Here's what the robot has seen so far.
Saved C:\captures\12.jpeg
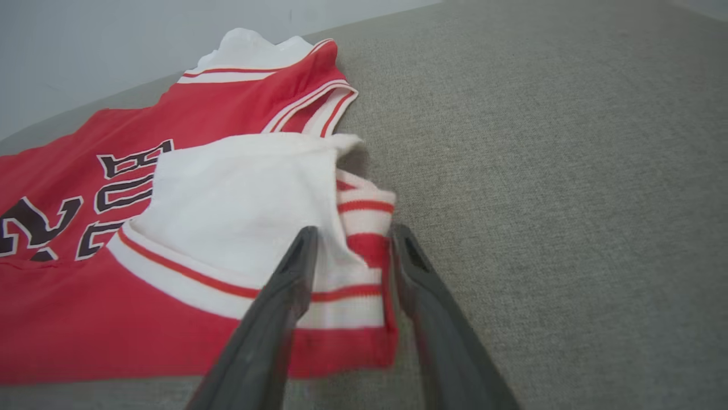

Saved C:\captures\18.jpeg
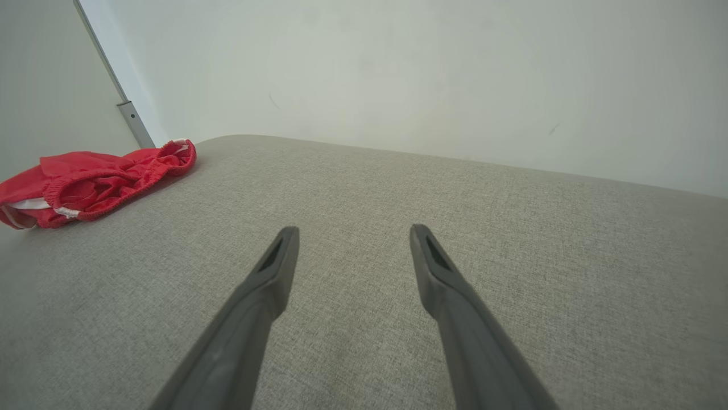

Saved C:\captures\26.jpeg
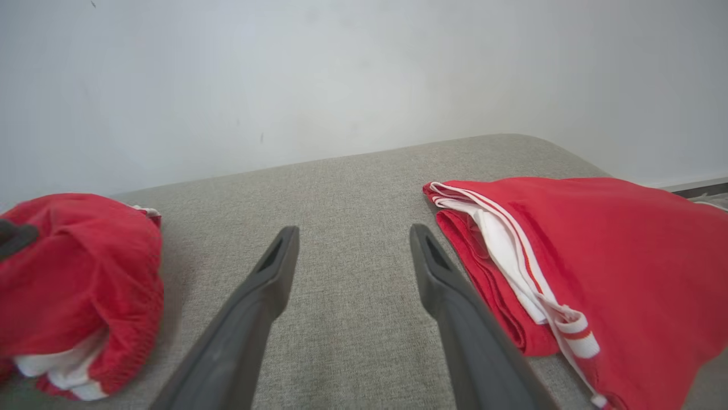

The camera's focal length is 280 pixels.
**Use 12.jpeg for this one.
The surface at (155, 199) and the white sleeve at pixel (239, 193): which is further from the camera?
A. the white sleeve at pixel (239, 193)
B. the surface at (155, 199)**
B

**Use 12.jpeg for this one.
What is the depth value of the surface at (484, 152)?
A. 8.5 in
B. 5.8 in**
B

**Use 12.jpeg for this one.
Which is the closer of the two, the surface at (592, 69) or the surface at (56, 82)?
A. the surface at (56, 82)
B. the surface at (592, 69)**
B

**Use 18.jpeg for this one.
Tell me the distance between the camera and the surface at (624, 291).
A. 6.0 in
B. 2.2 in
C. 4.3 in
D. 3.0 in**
A

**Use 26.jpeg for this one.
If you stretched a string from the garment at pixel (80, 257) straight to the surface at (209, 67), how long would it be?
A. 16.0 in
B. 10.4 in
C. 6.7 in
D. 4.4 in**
A

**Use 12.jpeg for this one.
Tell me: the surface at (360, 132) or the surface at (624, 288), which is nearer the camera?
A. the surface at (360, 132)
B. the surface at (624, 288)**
B

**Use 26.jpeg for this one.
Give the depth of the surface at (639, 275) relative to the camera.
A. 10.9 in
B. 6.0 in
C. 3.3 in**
B

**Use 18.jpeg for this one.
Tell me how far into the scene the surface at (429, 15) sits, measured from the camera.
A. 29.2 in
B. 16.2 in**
B

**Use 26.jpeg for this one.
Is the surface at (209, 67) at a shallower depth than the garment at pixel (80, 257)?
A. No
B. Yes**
A

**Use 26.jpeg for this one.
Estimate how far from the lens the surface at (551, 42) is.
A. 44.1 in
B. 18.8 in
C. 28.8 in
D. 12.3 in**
B

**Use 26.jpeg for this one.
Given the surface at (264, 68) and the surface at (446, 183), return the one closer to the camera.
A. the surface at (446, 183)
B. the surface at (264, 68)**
A

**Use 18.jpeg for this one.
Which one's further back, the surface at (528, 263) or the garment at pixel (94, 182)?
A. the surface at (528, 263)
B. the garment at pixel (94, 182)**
B

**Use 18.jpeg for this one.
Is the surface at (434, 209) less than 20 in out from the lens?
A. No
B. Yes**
B

